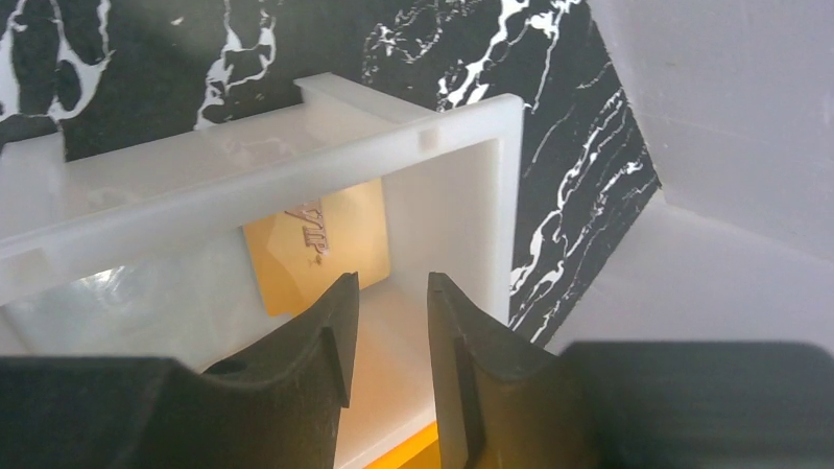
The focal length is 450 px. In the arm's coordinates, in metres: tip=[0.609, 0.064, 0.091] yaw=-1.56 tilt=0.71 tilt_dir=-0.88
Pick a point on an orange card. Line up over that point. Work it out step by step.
Orange card: at (315, 244)
Where the gripper would land: (305, 218)
Gap right in the picture ≈ 0.004 m
Gap up in the picture ≈ -0.014 m
Picture right, in the arm's axes = (cos(yaw), sin(yaw)) = (cos(-1.56), sin(-1.56)) = (0.011, -1.000)
Picture up, in the arm's axes = (-sin(yaw), cos(yaw)) = (1.000, 0.011)
Move = gap right × picture right + gap up × picture up = 0.004 × (0.011, -1.000) + (-0.014) × (1.000, 0.011) = (-0.014, -0.004) m
Target = tip + move = (0.609, 0.064) + (-0.014, -0.004) = (0.595, 0.060) m
Length of the move = √((-0.014)² + (-0.004)²) = 0.015 m
Lined up before the move (within 0.02 m)? 0.015 < 0.02, so yes
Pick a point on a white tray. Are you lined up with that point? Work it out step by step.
White tray: at (456, 124)
Where the gripper would land: (305, 218)
Gap right in the picture ≈ 0.017 m
Gap up in the picture ≈ 0.051 m
Picture right, in the arm's axes = (cos(yaw), sin(yaw)) = (cos(-1.56), sin(-1.56)) = (0.011, -1.000)
Picture up, in the arm's axes = (-sin(yaw), cos(yaw)) = (1.000, 0.011)
Move = gap right × picture right + gap up × picture up = 0.017 × (0.011, -1.000) + 0.051 × (1.000, 0.011) = (0.051, -0.016) m
Target = tip + move = (0.609, 0.064) + (0.051, -0.016) = (0.660, 0.048) m
Length of the move = √(0.051² + (-0.016)²) = 0.053 m
Lined up (within 0.02 m)? 0.053 ≥ 0.02, so no
